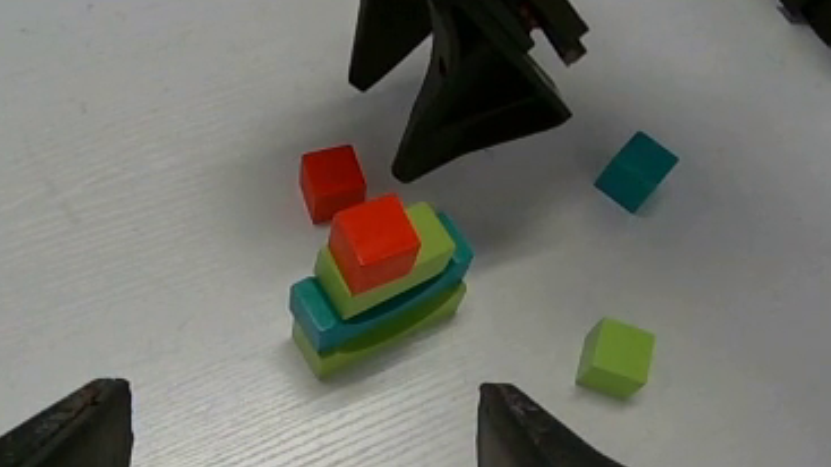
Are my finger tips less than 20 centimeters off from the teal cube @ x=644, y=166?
No

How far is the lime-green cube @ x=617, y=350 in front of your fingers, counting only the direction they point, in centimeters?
15.1

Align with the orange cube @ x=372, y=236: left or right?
right

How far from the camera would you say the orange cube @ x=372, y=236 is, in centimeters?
32.6

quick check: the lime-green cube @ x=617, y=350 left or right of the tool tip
right

